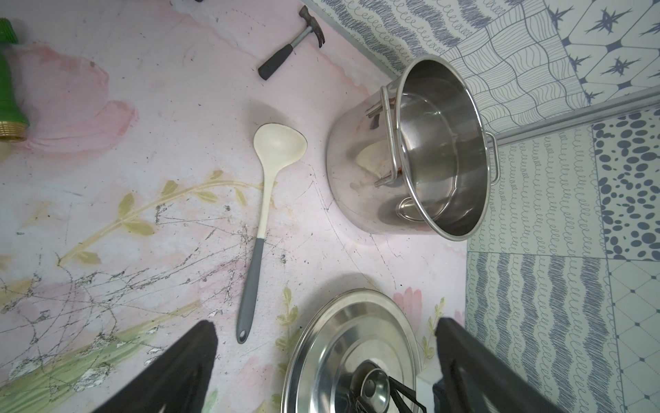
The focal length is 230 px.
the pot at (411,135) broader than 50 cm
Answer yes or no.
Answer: No.
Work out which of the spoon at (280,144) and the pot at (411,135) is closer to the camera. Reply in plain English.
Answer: Measured from the camera, the closer of the spoon at (280,144) and the pot at (411,135) is the spoon.
